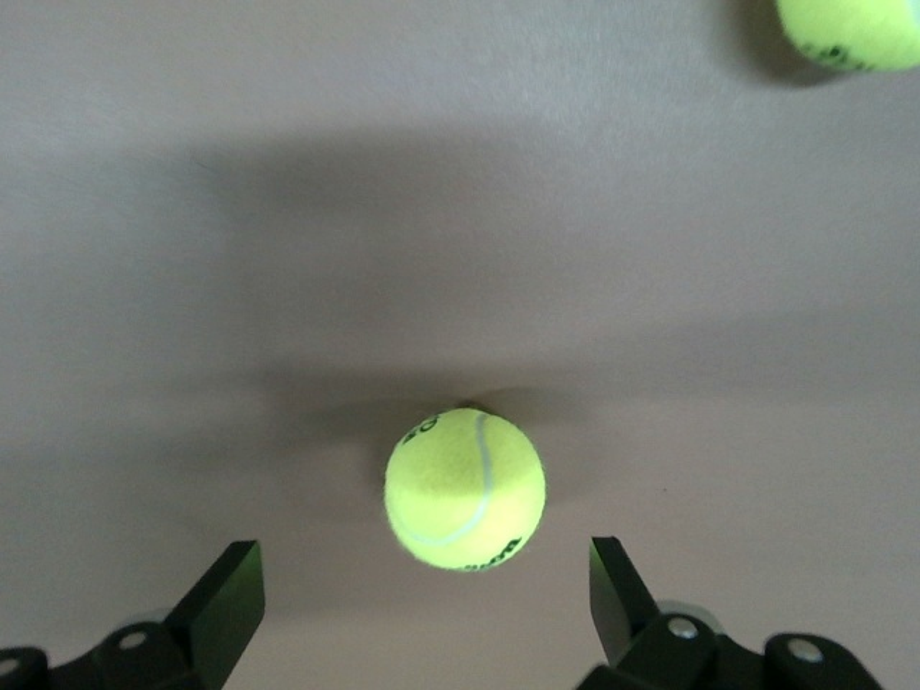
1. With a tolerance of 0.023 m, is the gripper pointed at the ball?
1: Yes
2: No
1
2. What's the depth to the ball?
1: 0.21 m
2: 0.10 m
1
